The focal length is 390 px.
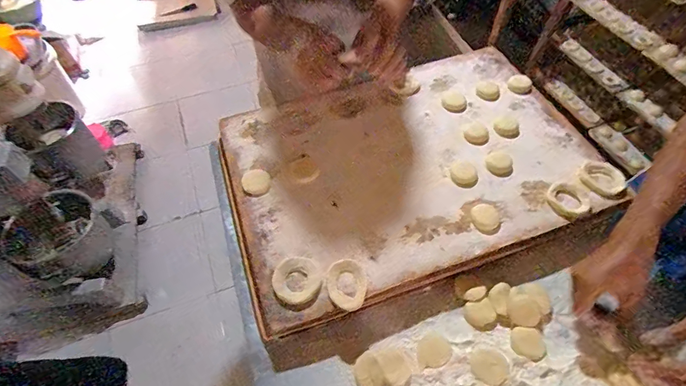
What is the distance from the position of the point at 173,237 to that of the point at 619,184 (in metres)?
1.622

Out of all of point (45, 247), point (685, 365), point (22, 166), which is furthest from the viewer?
point (45, 247)

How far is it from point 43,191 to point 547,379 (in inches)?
59.66

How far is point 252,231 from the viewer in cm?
60.2

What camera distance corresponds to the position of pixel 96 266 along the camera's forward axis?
142.5 centimetres

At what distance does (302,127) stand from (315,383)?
43.8 centimetres

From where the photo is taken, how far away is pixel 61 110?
1.444 m

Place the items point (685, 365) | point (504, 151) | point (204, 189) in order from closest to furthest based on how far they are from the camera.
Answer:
1. point (685, 365)
2. point (504, 151)
3. point (204, 189)

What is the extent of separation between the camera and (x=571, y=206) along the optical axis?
0.609 m

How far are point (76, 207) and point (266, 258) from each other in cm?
113.4

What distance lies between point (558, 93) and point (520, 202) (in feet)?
4.942

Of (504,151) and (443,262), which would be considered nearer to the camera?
(443,262)

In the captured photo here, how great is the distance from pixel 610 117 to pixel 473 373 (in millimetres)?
1648

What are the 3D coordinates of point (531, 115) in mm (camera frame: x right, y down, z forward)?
(354, -146, 730)

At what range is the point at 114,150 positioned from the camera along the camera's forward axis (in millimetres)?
1833

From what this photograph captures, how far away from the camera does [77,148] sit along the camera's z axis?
1.639 m

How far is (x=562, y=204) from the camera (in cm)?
61.2

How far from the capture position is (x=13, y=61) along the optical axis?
1214 mm

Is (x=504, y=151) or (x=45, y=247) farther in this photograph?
(x=45, y=247)

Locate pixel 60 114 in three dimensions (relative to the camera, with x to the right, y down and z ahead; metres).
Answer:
(-1.056, -0.293, 1.455)

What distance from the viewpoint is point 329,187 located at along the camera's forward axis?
0.661m

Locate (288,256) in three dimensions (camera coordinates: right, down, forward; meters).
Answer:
(-0.081, 0.094, 0.578)

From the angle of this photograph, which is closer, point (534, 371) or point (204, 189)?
point (534, 371)
